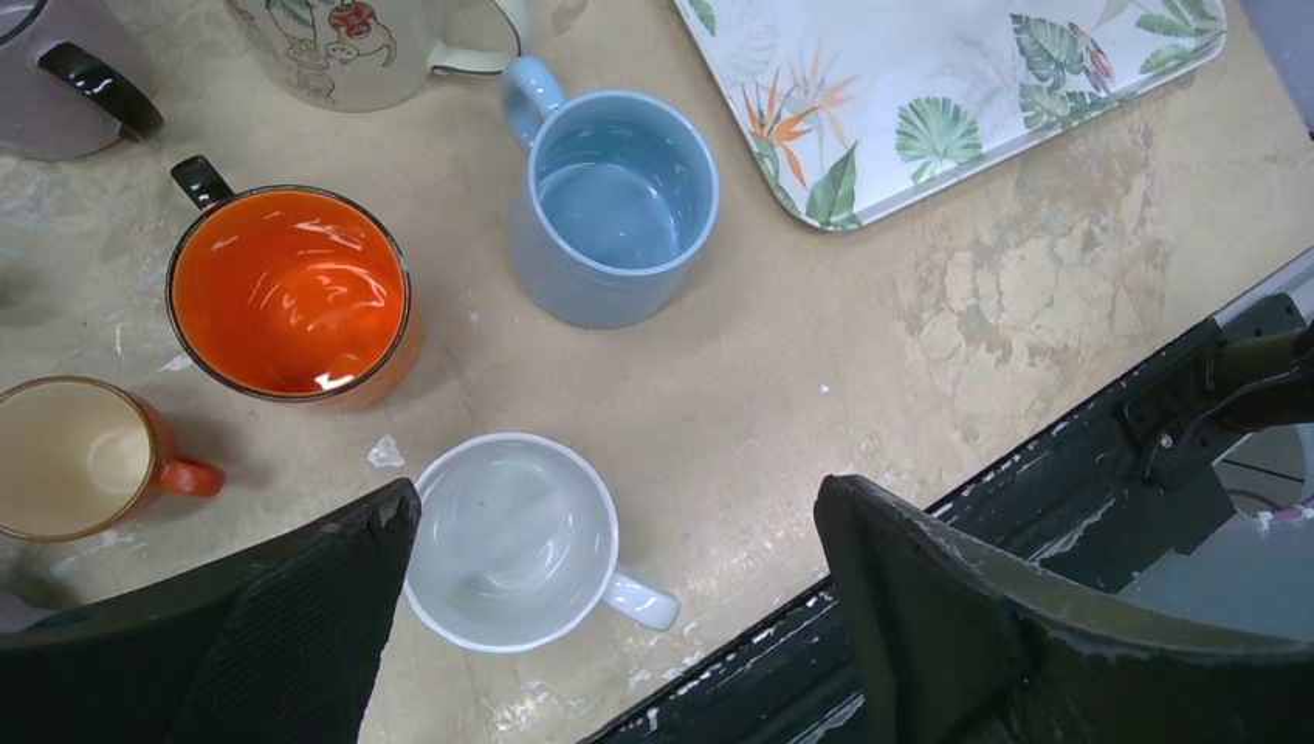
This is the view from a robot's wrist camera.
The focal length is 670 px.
| estimated 3D distance, the white mug at (513, 572) to the looped handle at (532, 89) (centimeters) | 23.9 |
| range the orange mug at (93, 461) to the blue mug at (617, 202) (centimeters) | 28.3 |
| width of the blue mug at (617, 202) (centimeters) | 9.3 |
